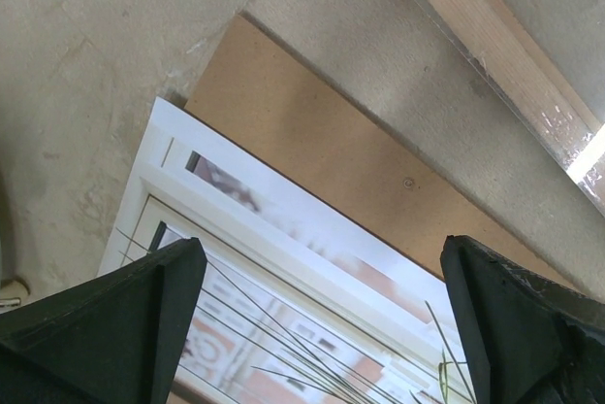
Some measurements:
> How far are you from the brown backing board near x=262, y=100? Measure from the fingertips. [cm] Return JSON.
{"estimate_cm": 8.1}
